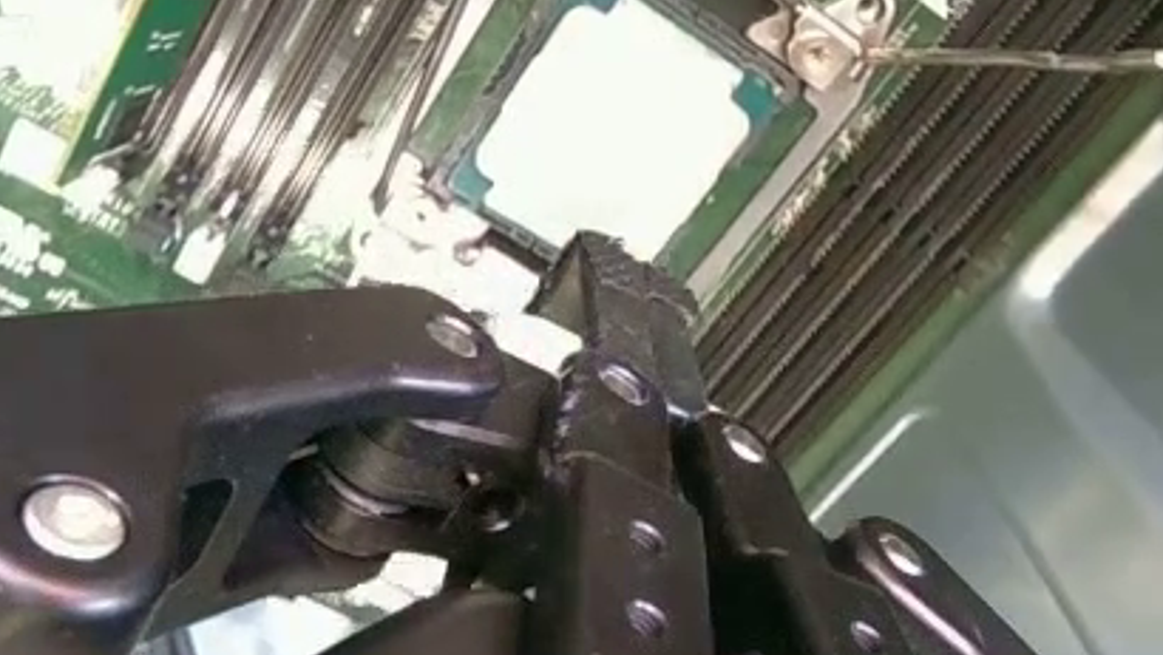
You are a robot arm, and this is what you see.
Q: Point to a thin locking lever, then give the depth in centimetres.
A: (x=1019, y=63), 20.5 centimeters
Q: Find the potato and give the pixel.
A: no potato in view
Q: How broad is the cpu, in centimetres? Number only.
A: 4.3
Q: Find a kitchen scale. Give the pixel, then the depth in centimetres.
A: not in the image
